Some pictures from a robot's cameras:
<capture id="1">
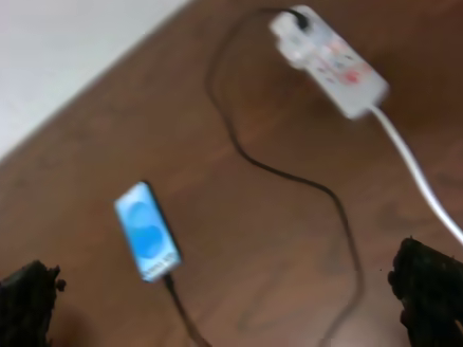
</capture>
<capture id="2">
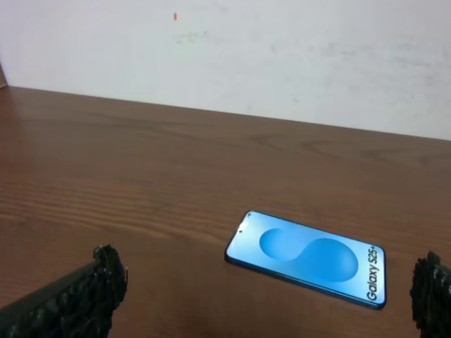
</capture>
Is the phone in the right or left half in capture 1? Left
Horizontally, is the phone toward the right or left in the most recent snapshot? Right
